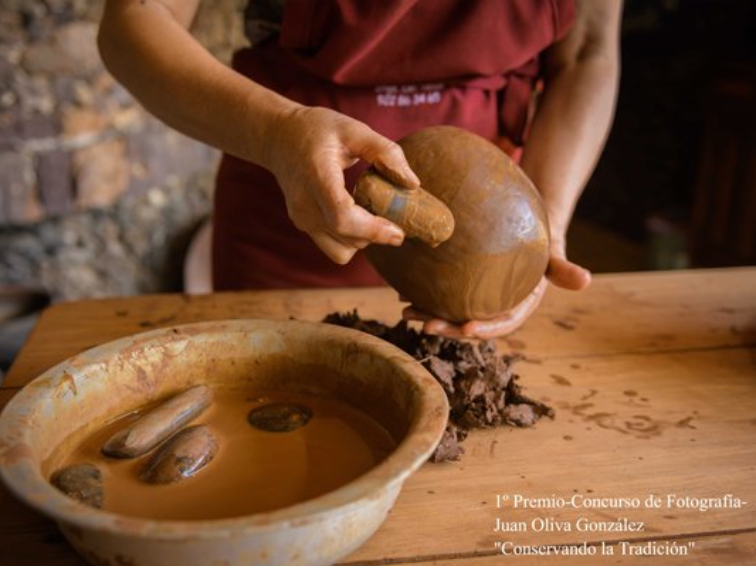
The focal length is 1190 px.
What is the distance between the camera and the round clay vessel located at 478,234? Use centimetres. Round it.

Approx. 114 cm

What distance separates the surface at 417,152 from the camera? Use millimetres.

Approx. 1156 mm

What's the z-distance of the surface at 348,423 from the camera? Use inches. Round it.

Approx. 42 in

